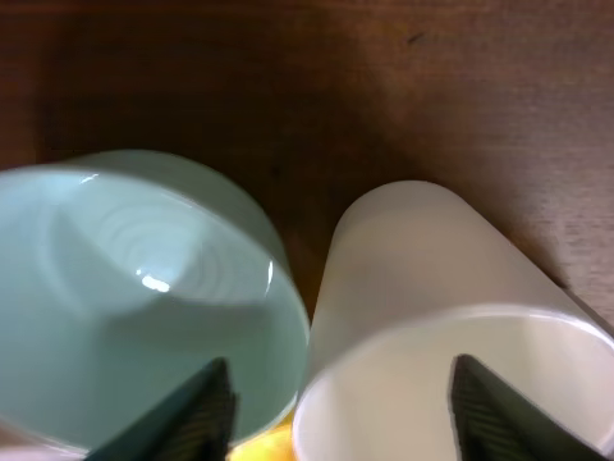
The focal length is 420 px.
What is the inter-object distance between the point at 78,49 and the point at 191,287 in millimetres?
95

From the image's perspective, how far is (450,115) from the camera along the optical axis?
5.58 inches

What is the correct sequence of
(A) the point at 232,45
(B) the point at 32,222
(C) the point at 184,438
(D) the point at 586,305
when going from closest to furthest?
(C) the point at 184,438 < (A) the point at 232,45 < (B) the point at 32,222 < (D) the point at 586,305

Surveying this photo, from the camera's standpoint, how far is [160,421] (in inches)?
2.64

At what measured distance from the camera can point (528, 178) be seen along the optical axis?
151mm

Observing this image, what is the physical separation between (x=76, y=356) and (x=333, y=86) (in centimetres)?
14.7

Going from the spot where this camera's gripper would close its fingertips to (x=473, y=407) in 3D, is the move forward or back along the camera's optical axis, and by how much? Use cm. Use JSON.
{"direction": "back", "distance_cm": 1.8}

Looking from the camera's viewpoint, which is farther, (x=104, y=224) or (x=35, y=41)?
(x=104, y=224)

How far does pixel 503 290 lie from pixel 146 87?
0.416 ft

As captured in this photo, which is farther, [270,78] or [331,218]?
[331,218]

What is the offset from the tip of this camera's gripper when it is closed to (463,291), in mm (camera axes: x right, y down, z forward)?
(24, -21, -12)

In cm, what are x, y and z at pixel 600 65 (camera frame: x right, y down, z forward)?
(9.9, -5.6, 13.0)

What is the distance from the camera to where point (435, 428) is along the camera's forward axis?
4.92 inches

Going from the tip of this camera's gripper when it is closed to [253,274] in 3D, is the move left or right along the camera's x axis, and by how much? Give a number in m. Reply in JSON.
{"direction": "left", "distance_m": 0.030}

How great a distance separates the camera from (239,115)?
146 millimetres

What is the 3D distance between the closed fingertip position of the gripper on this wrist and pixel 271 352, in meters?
0.078

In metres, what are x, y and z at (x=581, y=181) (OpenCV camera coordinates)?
(0.106, -0.019, 0.150)

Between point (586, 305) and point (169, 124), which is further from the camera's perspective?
point (586, 305)

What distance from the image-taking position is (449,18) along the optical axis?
0.416ft

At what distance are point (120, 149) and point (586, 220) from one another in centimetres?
18.2

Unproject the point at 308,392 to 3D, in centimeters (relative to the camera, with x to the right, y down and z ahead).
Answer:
(0.1, 3.4, 8.6)

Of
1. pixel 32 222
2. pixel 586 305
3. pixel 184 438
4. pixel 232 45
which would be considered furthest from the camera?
pixel 586 305

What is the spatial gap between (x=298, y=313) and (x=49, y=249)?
0.346ft

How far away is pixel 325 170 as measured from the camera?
154 mm

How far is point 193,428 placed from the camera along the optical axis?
0.240 ft

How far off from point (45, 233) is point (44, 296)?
0.087ft

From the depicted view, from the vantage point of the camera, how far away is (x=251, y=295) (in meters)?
0.183
